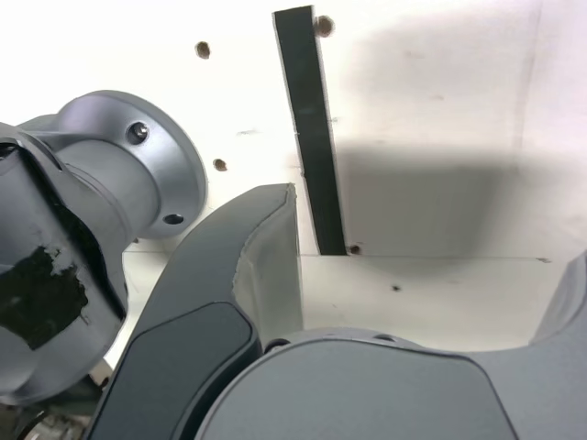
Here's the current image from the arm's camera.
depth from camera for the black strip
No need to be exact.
18 centimetres

